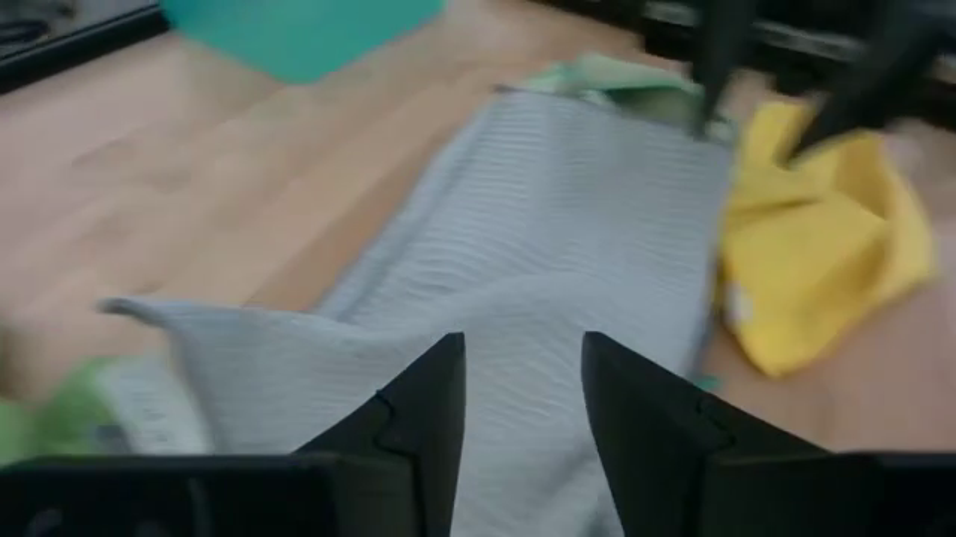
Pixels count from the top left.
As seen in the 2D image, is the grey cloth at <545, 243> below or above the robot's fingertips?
Above

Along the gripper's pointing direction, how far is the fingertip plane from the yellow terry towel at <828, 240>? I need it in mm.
194 mm

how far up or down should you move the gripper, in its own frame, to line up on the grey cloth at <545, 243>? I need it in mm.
Down: 23 mm

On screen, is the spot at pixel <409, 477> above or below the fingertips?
Below

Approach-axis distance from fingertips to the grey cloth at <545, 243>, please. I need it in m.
0.167 m

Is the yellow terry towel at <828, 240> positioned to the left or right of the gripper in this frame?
Right

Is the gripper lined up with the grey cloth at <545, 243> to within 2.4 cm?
No

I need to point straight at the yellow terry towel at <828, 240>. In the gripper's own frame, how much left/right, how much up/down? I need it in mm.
Right: 207 mm, then down: 28 mm

